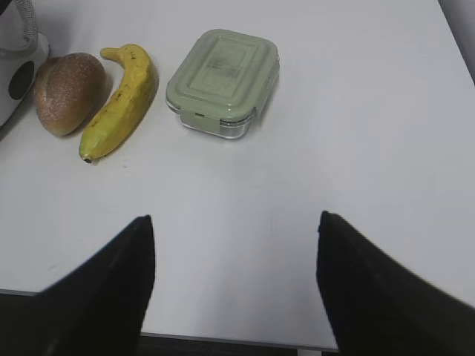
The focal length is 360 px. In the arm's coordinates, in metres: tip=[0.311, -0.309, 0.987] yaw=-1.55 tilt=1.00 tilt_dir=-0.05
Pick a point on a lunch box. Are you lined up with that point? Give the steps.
Lunch box: at (222, 81)
Where the gripper would land if lowered straight down: (205, 339)
Offset right in the picture ~ 0.009 m
Offset up in the picture ~ 0.254 m
Picture right, in the arm's axes = (cos(yaw), sin(yaw)) = (cos(-1.55), sin(-1.55)) = (0.021, -1.000)
Picture up, in the arm's axes = (-sin(yaw), cos(yaw)) = (1.000, 0.021)
Move = offset right * picture right + offset up * picture up = 0.009 * (0.021, -1.000) + 0.254 * (1.000, 0.021) = (0.254, -0.004) m
Target = tip + move = (0.311, -0.309) + (0.254, -0.004) = (0.565, -0.313) m
Length of the move = sqrt(0.254**2 + (-0.004)**2) = 0.254 m
Lined up (within 0.02 m)? 0.254 >= 0.02, so no
